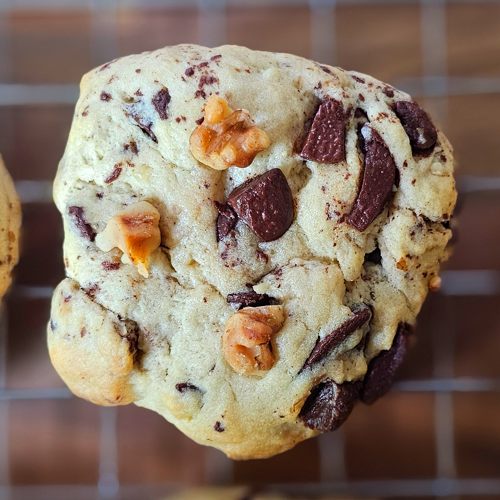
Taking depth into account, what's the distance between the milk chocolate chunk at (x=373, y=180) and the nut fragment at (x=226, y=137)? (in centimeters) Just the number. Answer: 2.8
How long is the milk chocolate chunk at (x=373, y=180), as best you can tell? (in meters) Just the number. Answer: 0.018
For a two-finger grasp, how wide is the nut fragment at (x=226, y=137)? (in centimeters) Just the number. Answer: 1.3
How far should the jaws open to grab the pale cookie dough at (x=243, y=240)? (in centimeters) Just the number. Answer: 7.7
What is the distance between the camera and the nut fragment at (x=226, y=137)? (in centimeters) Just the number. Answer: 12.7
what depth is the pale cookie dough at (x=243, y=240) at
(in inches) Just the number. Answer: 5.2
